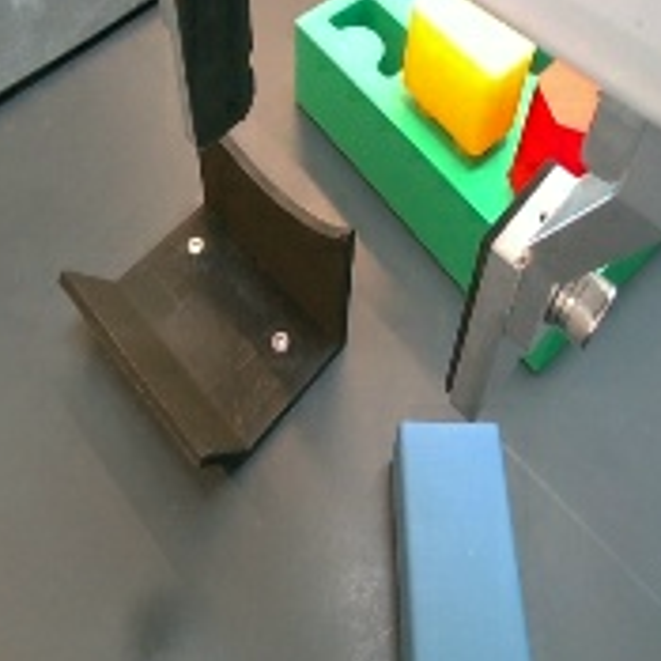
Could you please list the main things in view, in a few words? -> Black bracket, blue block, green block with cutouts, yellow block, red piece, gripper fingers
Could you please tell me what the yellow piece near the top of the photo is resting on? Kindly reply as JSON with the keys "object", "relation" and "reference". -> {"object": "yellow piece", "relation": "on", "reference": "green block with cutouts"}
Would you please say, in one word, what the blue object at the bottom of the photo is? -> Block
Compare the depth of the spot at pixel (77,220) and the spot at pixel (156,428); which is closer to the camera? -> The spot at pixel (156,428).
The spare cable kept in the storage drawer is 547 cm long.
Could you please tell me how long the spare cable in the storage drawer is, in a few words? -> 547 cm
